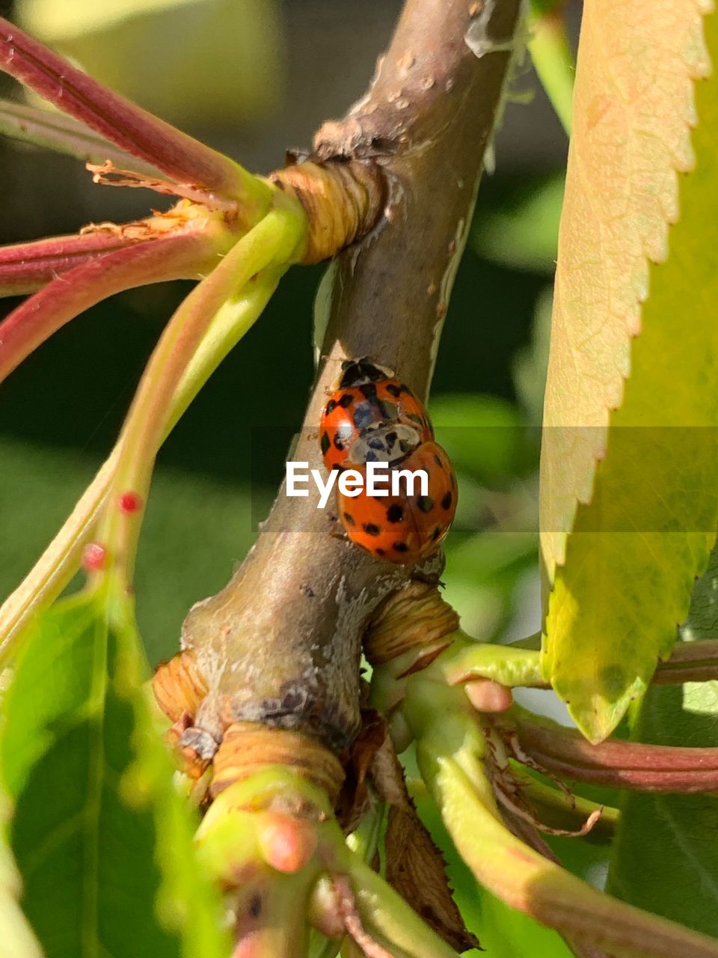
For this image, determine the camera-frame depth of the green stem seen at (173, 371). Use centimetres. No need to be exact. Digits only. 6
